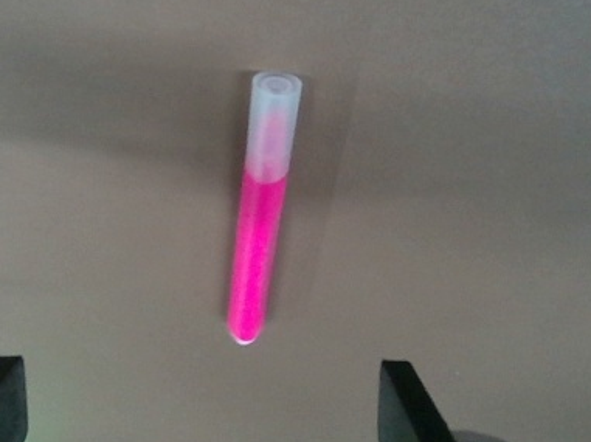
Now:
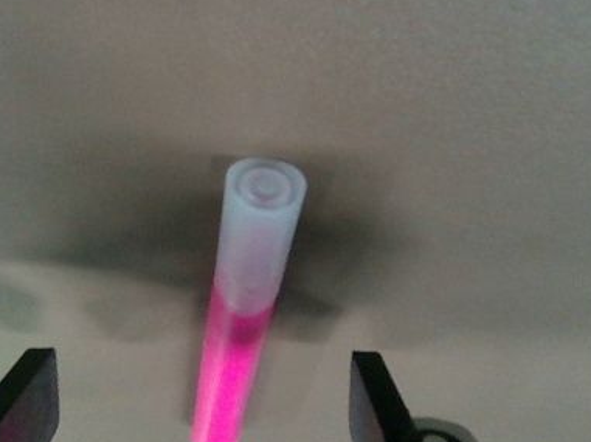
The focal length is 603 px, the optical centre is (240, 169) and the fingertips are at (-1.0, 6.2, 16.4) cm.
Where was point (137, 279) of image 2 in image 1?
[161, 159]
